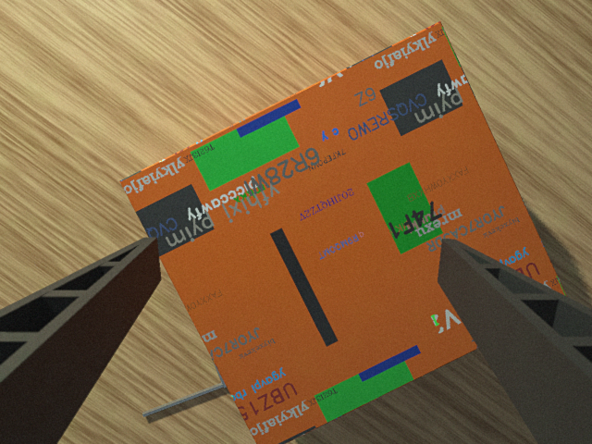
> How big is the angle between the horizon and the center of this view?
87 degrees
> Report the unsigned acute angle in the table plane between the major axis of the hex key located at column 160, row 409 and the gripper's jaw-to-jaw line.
21 degrees
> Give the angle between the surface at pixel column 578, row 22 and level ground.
0 degrees
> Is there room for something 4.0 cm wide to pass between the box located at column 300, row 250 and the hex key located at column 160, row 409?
no
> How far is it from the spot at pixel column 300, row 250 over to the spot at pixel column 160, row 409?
16.5 cm
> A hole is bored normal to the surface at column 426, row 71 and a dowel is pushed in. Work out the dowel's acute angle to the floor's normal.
0 degrees
